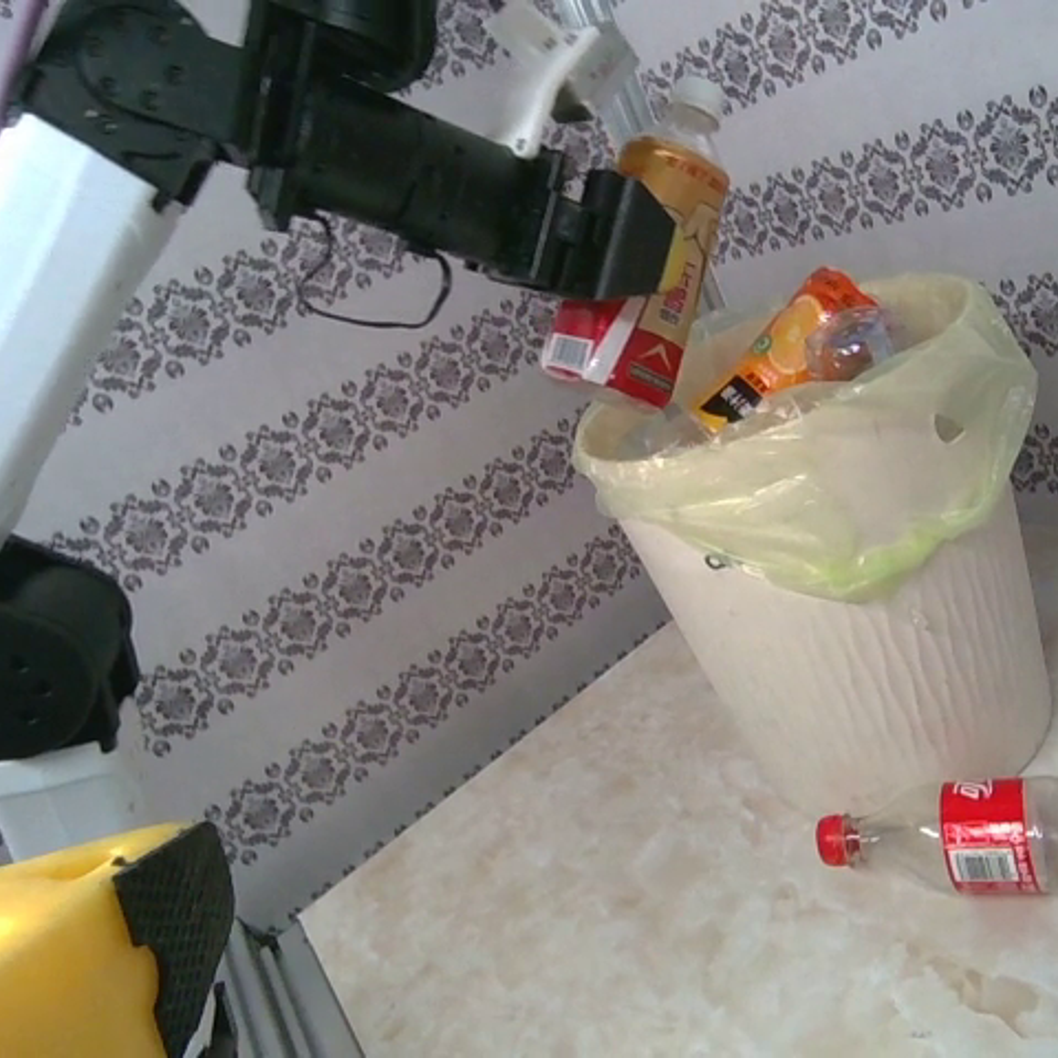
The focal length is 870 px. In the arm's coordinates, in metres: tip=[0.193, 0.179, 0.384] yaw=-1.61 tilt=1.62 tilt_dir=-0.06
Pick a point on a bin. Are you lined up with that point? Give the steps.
Bin: pixel (869, 662)
Where the gripper would land if lowered straight down: below the picture
Error right in the picture ≈ 0.044 m
Error up in the picture ≈ 0.360 m
Picture right, in the arm's axes = (cos(yaw), sin(yaw)) = (cos(-1.61), sin(-1.61)) = (-0.039, -0.999)
Picture up, in the arm's axes = (-sin(yaw), cos(yaw)) = (0.999, -0.039)
Move = error right * picture right + error up * picture up = 0.044 * (-0.039, -0.999) + 0.360 * (0.999, -0.039) = (0.358, -0.058) m
Target = tip + move = (0.193, 0.179) + (0.358, -0.058) = (0.551, 0.121) m
Length of the move = sqrt(0.358^2 + (-0.058)^2) = 0.363 m
Lined up (within 0.02 m)? 0.363 >= 0.02, so no
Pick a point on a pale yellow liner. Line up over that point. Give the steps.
Pale yellow liner: pixel (825, 519)
Where the gripper would land if lowered straight down: below the picture
Error right in the picture ≈ 0.047 m
Error up in the picture ≈ 0.346 m
Picture right, in the arm's axes = (cos(yaw), sin(yaw)) = (cos(-1.61), sin(-1.61)) = (-0.039, -0.999)
Picture up, in the arm's axes = (-sin(yaw), cos(yaw)) = (0.999, -0.039)
Move = error right * picture right + error up * picture up = 0.047 * (-0.039, -0.999) + 0.346 * (0.999, -0.039) = (0.344, -0.060) m
Target = tip + move = (0.193, 0.179) + (0.344, -0.060) = (0.537, 0.119) m
Length of the move = sqrt(0.344^2 + (-0.060)^2) = 0.349 m
Lined up to begin with (within 0.02 m)? 0.349 >= 0.02, so no
